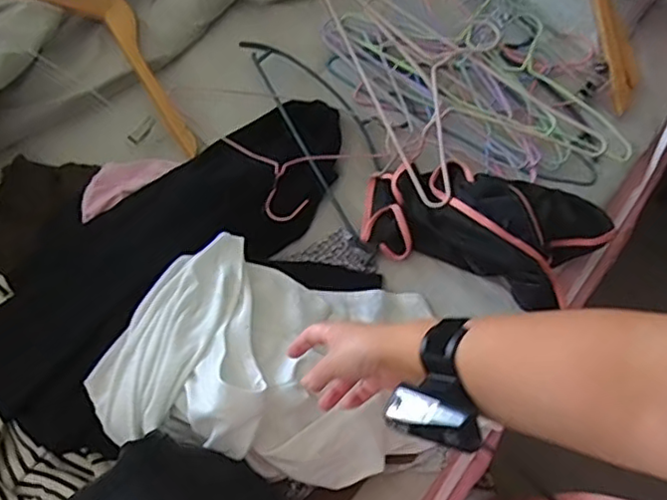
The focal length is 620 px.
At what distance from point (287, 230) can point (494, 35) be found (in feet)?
1.448

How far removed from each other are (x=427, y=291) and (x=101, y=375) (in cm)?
41.9

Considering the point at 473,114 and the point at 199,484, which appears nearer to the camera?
the point at 199,484

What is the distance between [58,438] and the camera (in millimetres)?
724

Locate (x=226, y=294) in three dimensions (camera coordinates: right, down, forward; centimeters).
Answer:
(-12.4, 5.2, 71.7)

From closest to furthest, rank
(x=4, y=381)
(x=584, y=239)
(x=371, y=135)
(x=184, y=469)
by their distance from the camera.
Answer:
(x=184, y=469) < (x=4, y=381) < (x=584, y=239) < (x=371, y=135)

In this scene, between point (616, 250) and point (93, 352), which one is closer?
point (93, 352)

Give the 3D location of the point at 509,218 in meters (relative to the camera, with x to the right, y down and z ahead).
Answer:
(0.228, -0.041, 0.799)

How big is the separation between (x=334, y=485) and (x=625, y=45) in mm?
773

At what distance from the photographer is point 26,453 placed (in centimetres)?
73.0

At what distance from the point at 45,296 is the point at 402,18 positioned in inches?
26.36

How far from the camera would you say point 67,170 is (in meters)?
0.873

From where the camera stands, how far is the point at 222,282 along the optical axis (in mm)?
724

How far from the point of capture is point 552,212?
817 millimetres

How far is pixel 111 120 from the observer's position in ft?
2.959

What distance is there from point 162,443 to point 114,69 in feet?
1.862

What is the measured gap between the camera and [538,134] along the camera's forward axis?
89.1cm

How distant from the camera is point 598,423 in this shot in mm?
366

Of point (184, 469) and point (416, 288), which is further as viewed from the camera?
point (416, 288)

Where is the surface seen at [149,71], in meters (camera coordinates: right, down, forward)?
(-0.272, -0.265, 0.914)

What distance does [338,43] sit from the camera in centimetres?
96.4

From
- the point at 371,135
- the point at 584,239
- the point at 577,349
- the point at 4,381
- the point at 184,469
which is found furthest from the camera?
the point at 371,135

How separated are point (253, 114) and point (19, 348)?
446mm
